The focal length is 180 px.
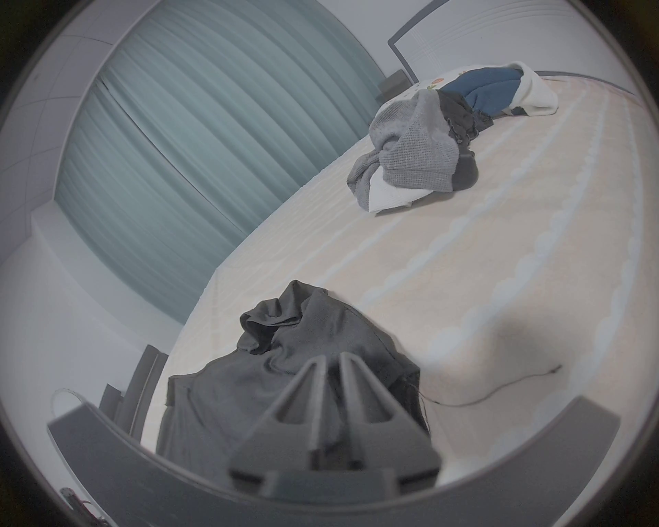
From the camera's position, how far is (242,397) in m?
0.163

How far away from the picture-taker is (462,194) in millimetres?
169

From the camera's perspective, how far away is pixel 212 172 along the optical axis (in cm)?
111.2

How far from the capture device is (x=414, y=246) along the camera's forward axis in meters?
0.171

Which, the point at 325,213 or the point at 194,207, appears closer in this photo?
the point at 325,213

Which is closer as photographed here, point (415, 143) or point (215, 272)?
point (415, 143)

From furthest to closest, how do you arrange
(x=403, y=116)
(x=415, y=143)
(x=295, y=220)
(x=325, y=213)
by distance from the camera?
1. (x=295, y=220)
2. (x=325, y=213)
3. (x=403, y=116)
4. (x=415, y=143)

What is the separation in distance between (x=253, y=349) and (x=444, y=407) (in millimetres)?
192

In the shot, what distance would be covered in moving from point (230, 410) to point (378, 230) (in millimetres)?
295

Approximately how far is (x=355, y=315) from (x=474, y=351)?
0.092 m

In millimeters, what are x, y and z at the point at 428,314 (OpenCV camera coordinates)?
(75, 38, 121)

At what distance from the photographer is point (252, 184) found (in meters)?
1.226

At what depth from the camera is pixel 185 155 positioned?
98.8 centimetres

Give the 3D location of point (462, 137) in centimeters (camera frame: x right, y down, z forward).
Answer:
(21.3, -20.0, 20.1)

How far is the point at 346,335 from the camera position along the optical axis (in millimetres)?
133

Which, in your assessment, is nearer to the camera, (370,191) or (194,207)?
(370,191)

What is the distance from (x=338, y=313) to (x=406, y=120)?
0.248 m

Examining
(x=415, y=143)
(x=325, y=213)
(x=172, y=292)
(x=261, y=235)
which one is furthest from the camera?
(x=172, y=292)

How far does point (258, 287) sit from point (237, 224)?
1.218 m

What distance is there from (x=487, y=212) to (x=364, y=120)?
1491 millimetres

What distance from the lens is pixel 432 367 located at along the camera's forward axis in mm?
94

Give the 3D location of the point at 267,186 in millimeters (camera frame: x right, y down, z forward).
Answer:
(-463, -592, 1255)

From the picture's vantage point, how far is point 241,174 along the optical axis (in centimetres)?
116.8
